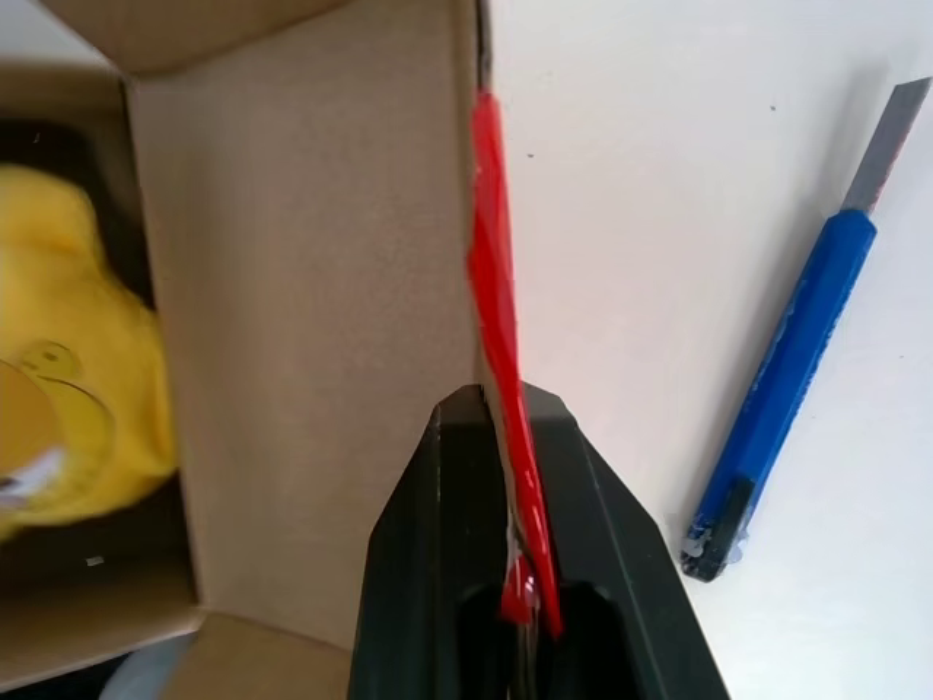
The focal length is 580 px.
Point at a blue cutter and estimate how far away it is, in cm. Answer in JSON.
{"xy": [793, 393], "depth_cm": 18.2}
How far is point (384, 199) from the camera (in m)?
0.11
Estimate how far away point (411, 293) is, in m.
0.11
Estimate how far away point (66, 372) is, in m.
0.14
